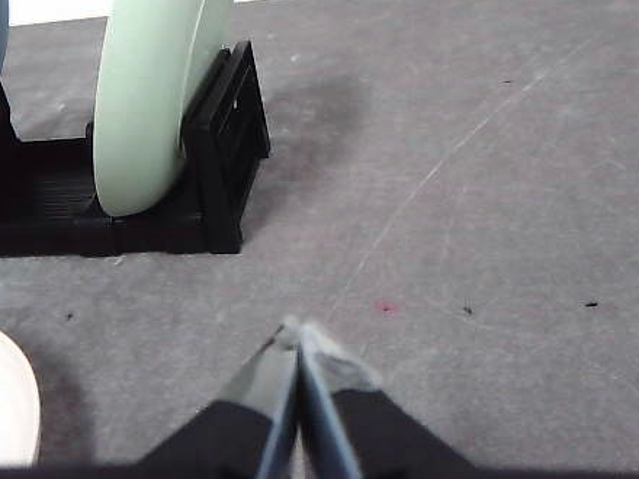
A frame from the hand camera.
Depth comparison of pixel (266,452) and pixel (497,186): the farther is pixel (497,186).
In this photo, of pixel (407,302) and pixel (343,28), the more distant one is pixel (343,28).
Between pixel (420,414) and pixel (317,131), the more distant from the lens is pixel (317,131).
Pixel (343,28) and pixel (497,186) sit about 0.31m from each other.
